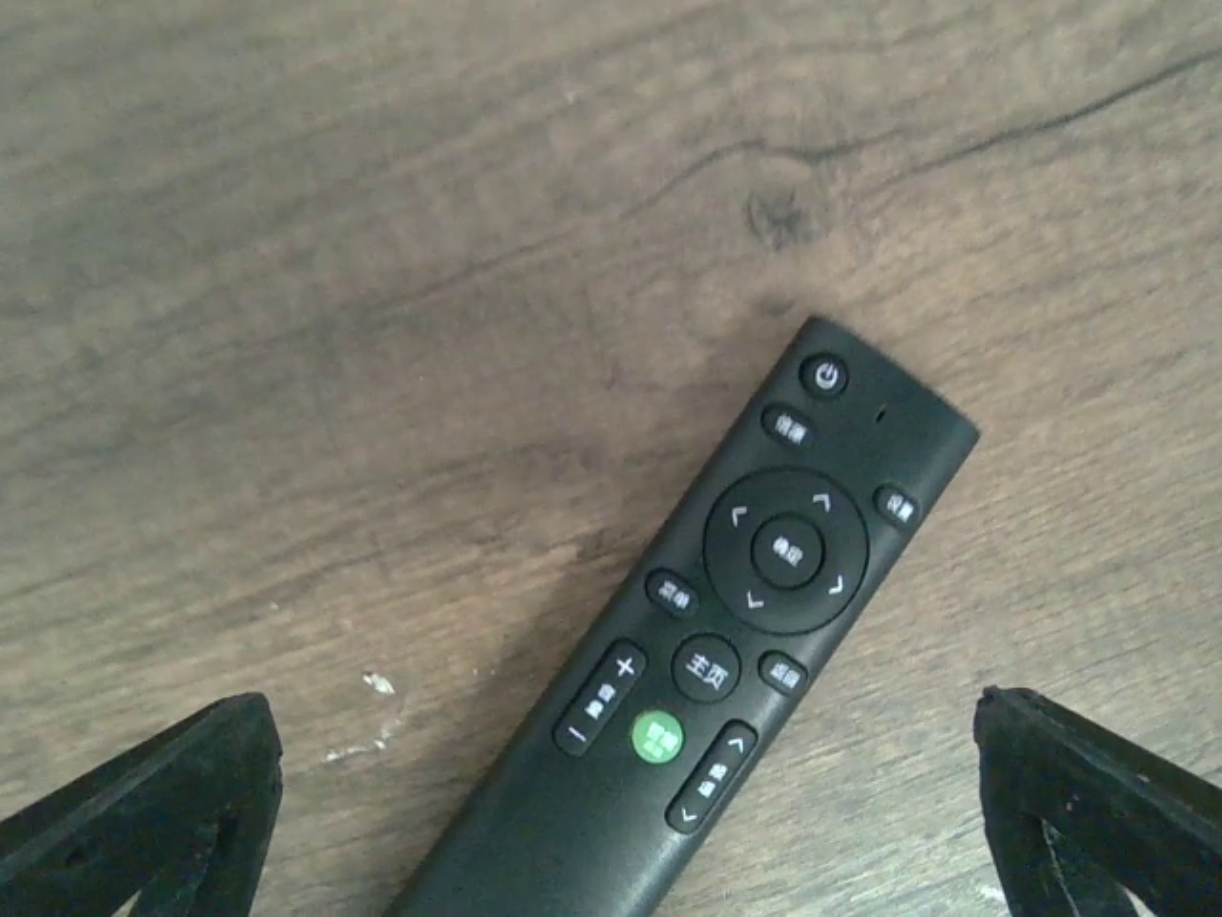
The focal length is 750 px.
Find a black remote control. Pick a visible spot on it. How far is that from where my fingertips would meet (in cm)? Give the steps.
Where the fingertips would meet: at (623, 737), depth ≈ 9.5 cm
Black remote control: at (701, 654), depth ≈ 13.1 cm
Ahead = object depth - fingertip depth = 13.1 - 9.5 = 3.6 cm
Right of the fingertips ≈ 1.4 cm
Down from the fingertips ≈ -0.2 cm
Straight-line distance = √(ahead² + right² + down²) = √(3.6² + 1.4² + (-0.2)²) = 3.9 cm
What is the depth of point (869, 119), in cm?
15.0
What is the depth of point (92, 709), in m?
0.141
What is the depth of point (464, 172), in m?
0.146
